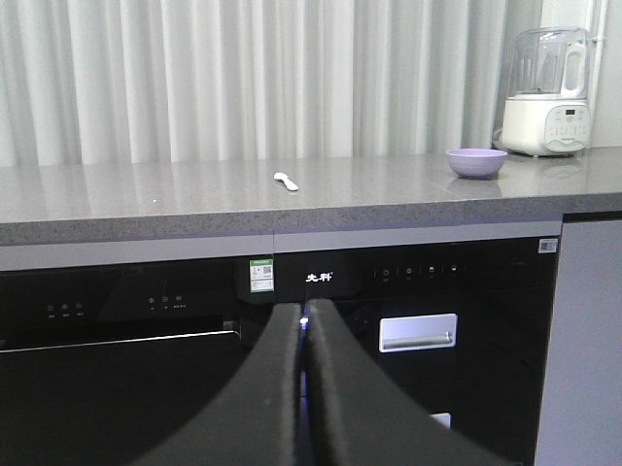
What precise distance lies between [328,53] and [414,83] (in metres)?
0.285

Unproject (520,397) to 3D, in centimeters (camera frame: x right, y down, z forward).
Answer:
(48.4, 41.0, 107.2)

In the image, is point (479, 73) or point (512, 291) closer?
point (512, 291)

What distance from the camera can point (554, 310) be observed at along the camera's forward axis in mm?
1023

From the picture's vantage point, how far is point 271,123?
1.479 m

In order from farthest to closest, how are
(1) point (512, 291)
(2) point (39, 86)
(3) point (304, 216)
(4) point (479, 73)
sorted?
1. (4) point (479, 73)
2. (2) point (39, 86)
3. (1) point (512, 291)
4. (3) point (304, 216)

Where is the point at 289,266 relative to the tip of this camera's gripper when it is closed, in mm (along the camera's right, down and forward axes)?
(-23, 74, 795)

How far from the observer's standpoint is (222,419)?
70 millimetres

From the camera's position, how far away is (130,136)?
142.7 centimetres

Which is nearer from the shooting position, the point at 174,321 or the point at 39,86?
the point at 174,321

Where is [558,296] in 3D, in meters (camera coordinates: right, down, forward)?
(0.537, 0.177, 1.015)

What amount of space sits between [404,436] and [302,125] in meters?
1.445

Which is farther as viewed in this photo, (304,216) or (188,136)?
(188,136)

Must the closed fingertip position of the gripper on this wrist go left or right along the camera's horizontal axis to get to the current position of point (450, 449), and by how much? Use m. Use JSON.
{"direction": "right", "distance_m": 0.018}

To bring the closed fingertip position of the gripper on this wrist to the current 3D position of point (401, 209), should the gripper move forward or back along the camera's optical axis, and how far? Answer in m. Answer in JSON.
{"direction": "forward", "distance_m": 0.783}

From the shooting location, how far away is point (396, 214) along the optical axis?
904 mm

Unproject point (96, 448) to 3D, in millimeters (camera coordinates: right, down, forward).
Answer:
(-396, 458, 940)

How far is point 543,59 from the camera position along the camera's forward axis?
141.7 cm

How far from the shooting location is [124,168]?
135.7 centimetres

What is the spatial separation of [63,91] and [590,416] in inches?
63.46

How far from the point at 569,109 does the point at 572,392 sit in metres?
0.754

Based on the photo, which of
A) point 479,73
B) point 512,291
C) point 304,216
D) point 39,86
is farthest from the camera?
point 479,73

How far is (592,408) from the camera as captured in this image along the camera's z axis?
1108 mm

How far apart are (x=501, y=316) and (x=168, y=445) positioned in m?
1.063

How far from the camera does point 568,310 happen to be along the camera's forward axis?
102.7cm

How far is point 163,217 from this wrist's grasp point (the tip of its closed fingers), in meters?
0.769

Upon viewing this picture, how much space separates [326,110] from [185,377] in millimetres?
917
